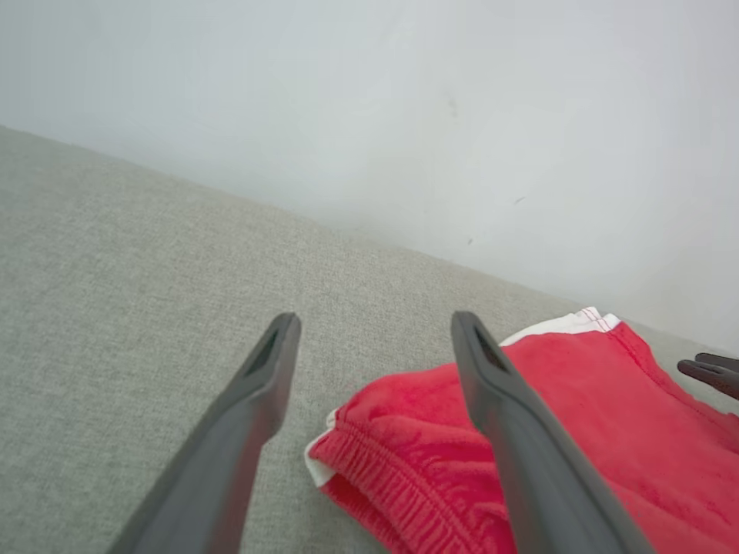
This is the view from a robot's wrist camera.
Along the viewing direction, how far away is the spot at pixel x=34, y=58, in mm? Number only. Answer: 425
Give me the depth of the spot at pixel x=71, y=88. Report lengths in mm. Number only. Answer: 447
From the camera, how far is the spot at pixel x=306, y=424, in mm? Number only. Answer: 171
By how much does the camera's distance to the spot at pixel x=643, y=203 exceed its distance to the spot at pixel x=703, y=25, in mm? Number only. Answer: 140
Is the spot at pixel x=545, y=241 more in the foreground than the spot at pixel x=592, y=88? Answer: no
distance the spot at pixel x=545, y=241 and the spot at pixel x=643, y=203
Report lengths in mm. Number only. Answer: 142
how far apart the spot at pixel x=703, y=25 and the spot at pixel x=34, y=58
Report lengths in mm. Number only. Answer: 784
